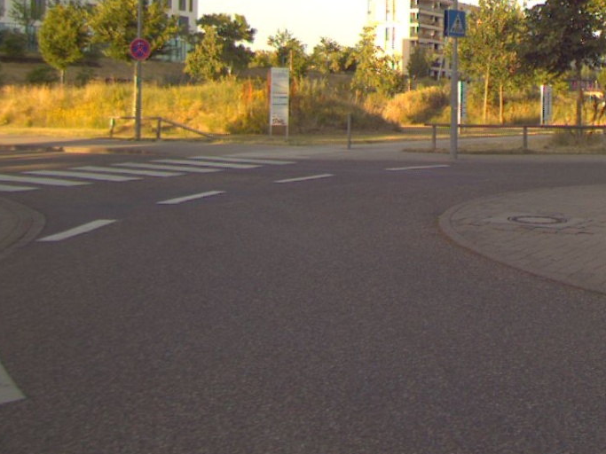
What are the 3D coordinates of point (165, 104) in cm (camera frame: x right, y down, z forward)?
(-536, -472, 3541)

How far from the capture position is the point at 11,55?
269 feet

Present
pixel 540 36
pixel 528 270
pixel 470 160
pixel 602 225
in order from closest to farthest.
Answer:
pixel 528 270 < pixel 602 225 < pixel 470 160 < pixel 540 36

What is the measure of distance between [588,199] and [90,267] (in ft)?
23.5

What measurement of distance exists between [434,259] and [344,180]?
7197mm

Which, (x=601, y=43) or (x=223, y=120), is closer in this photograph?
(x=601, y=43)

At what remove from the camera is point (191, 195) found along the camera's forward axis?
13409 mm

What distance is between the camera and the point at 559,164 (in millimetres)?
17744

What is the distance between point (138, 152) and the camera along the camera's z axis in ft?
70.9

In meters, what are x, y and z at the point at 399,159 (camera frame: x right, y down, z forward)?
(2.17, -1.45, 19.40)

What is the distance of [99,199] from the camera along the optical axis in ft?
43.3

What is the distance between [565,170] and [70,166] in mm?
10077

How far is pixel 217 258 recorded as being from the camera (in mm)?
8427

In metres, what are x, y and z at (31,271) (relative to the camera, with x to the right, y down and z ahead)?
(-2.30, 0.34, 8.06)

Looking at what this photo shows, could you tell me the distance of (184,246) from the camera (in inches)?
362

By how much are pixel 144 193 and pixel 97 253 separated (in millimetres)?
5092

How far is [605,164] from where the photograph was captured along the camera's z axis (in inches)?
701

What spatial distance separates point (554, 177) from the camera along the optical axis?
50.7 feet

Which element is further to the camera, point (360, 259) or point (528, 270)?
point (360, 259)

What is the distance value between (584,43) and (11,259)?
62.4ft

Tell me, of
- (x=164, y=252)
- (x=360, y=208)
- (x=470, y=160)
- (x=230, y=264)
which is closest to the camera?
(x=230, y=264)

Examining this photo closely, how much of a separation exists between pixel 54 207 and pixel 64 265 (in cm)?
435

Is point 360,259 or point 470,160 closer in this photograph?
point 360,259
